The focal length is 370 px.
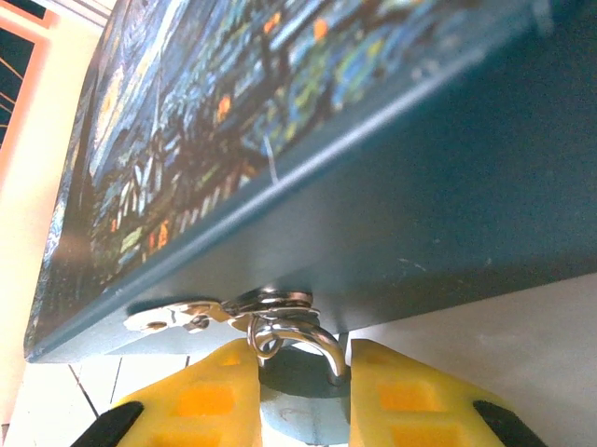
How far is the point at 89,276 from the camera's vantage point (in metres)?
0.079

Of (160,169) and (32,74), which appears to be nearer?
(160,169)

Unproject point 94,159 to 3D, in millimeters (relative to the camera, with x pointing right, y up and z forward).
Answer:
(-60, 20, 107)

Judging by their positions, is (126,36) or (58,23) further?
(58,23)

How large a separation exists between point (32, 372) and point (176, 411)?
1.961 feet

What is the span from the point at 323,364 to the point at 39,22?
800 mm

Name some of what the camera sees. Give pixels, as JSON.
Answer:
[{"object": "box", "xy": [448, 187]}]

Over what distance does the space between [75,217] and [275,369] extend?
73 mm

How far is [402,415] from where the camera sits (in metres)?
0.059

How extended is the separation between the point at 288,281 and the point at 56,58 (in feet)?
2.539

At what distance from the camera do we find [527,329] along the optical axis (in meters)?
0.079

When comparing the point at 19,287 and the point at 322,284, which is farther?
the point at 19,287

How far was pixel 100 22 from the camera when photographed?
0.662 m

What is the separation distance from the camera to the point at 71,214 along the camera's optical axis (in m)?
0.110

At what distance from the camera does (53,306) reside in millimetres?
94

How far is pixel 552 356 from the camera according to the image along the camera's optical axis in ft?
0.243

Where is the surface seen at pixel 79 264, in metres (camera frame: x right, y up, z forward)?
(-0.052, -0.009, 0.087)

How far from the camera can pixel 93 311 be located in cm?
7.1
